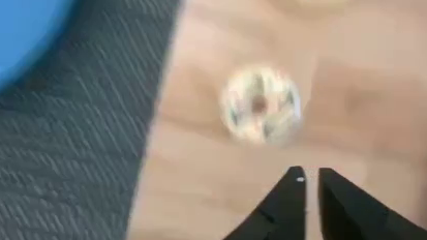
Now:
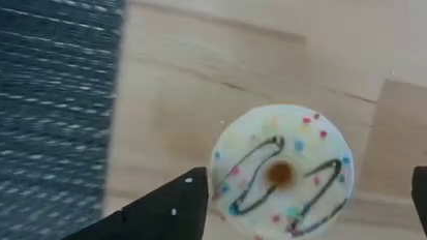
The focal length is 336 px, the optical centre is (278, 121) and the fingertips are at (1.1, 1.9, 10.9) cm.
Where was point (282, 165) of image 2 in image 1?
[260, 98]
